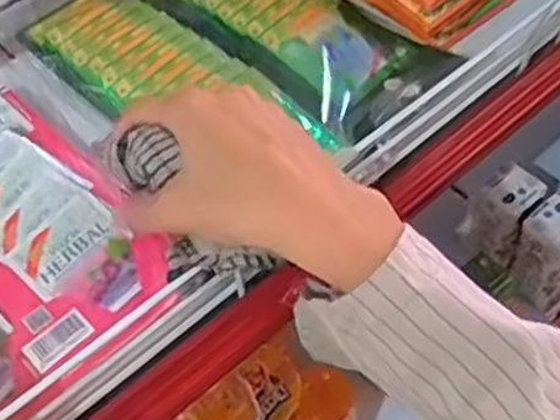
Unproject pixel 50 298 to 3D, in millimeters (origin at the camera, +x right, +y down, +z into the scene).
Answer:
(-120, 46, 404)

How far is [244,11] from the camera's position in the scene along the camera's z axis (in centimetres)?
50.5

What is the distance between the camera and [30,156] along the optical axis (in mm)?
447

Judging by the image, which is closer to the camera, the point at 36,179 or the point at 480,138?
the point at 36,179

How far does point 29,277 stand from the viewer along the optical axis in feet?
1.344

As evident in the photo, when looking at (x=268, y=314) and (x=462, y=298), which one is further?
(x=268, y=314)

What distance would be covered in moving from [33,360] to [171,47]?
21.0 centimetres

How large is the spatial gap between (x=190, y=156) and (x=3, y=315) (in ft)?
0.445

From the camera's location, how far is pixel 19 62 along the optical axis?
0.488m

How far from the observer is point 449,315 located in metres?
0.324

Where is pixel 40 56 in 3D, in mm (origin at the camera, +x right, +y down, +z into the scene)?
(-155, -100, 501)

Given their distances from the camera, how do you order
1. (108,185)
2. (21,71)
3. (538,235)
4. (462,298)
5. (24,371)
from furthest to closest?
(538,235)
(21,71)
(108,185)
(24,371)
(462,298)

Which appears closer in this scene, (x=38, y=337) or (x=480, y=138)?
(x=38, y=337)

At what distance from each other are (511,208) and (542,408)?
0.359m

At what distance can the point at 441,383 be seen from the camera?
33.7 cm

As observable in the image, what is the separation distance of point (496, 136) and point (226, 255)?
0.260 m

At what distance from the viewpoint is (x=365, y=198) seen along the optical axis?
1.121 ft

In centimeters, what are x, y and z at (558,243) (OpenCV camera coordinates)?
(23.0, 2.8, 64.3)

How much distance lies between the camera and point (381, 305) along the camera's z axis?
1.066 feet

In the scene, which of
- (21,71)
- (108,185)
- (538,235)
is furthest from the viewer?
(538,235)

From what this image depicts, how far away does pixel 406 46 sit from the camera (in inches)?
19.55

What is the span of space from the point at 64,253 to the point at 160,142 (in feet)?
0.292

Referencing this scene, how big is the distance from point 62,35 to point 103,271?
7.05 inches
